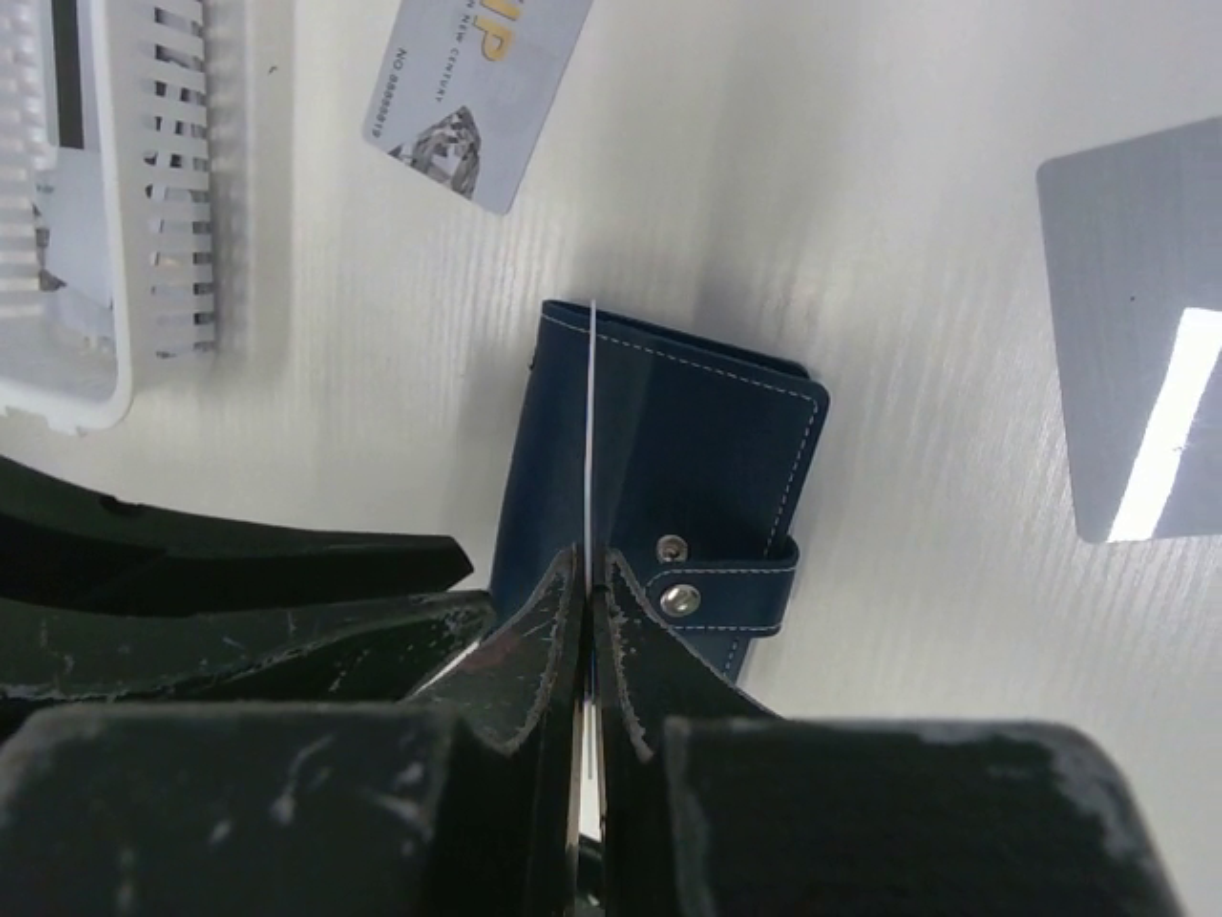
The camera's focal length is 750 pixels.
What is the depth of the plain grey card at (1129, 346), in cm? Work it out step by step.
True size ≈ 8.6 cm
Endpoints: (1129, 140), (1129, 541)
Apparent size = 541 - 140 = 401 px
Depth = focal length × true size / apparent size = 750 × 8.6 / 401 = 16.1 cm
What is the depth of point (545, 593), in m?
0.115
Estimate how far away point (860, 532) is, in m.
0.189
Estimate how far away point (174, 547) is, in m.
0.153
